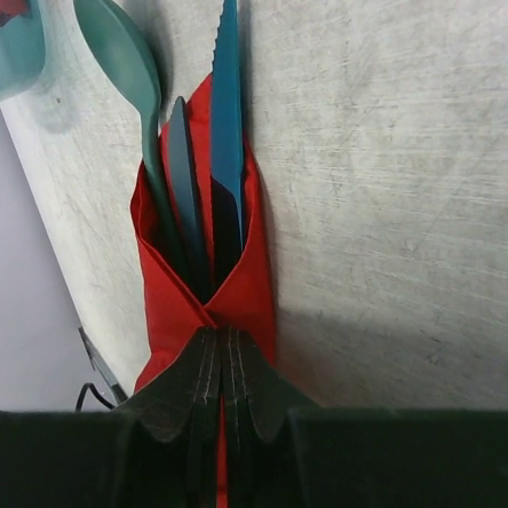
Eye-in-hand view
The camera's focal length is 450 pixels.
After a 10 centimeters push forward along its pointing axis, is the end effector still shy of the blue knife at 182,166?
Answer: Nope
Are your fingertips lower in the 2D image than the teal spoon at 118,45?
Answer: Yep.
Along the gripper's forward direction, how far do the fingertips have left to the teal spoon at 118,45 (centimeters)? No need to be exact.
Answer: 7 centimeters from the fingertips.
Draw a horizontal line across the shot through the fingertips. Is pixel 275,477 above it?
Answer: Nope.
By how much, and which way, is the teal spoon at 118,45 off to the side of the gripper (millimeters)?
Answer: 33 millimeters left, approximately.
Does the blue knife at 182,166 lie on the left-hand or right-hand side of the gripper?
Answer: Left, no doubt.
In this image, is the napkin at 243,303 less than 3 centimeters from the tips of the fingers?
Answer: Yep
